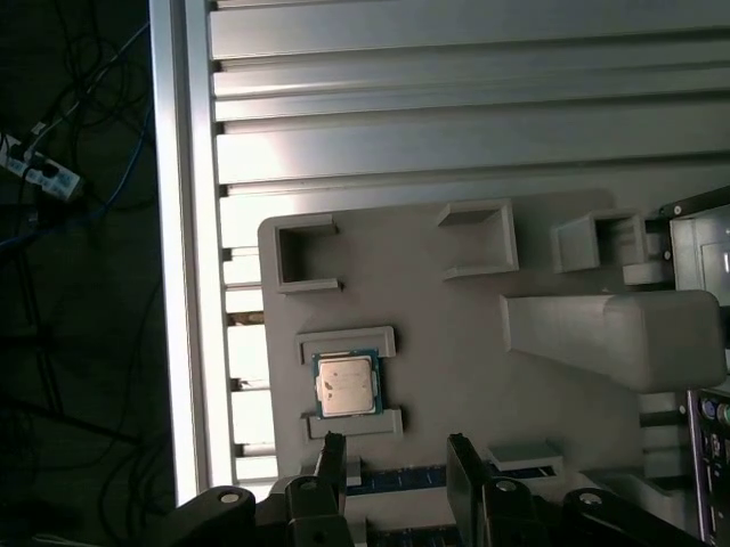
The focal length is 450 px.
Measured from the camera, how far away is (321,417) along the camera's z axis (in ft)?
0.843

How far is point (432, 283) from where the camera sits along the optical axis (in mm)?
270

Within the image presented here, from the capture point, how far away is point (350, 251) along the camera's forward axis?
10.65 inches

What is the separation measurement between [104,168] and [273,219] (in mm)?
1118

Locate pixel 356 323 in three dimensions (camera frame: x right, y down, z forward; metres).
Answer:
(-0.005, 0.026, 0.269)

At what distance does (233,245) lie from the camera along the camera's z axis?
27.8cm

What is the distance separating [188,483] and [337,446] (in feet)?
0.587

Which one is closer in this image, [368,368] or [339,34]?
[368,368]

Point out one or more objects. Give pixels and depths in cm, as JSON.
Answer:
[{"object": "cpu", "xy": [346, 382], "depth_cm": 25.5}, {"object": "power strip", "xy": [34, 174], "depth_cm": 108.3}]

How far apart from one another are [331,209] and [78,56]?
1.237 meters

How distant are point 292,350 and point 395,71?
0.608 feet

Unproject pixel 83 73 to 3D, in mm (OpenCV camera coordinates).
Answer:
(-719, -528, 1141)

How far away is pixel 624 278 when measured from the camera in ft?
0.912

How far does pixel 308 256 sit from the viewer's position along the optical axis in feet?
0.887

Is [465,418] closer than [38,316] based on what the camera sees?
Yes

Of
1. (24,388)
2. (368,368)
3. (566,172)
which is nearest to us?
(368,368)

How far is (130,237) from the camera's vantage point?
1.130 m

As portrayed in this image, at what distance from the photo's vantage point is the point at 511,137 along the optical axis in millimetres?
282
